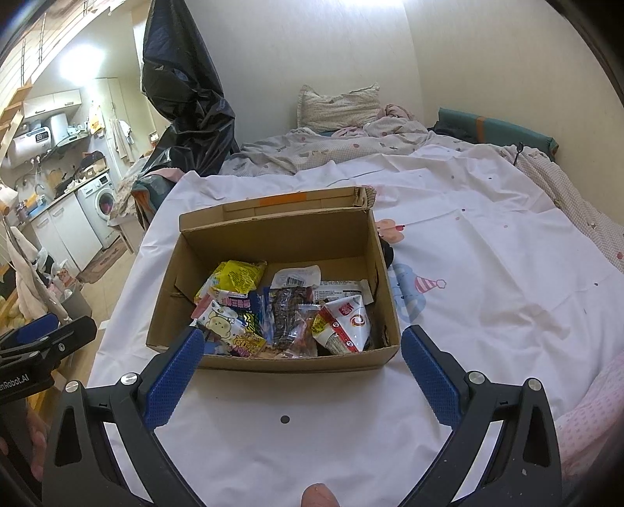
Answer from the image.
the cardboard box at <292, 239> camera range:
35.0 centimeters
estimated depth of the yellow bag at <242, 275>:
33.9 centimeters
camera range to the point at <160, 80>:
77.1 centimeters
real distance the point at <295, 325> to the yellow bag at <242, 275>:
11.2 centimeters
sensor-to-point at <200, 96> distance:
85.2 centimeters
sensor-to-dark bar at <286, 312> distance:
30.3 centimeters
straight-line distance the cardboard box at <292, 239> to the dark bar at <286, 312>:
10.8 centimeters
